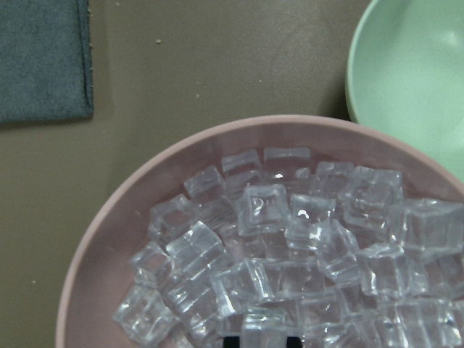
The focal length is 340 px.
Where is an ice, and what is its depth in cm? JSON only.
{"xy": [312, 212], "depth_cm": 17.3}
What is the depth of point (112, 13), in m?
0.250
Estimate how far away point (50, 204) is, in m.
0.249
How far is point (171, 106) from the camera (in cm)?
24.5
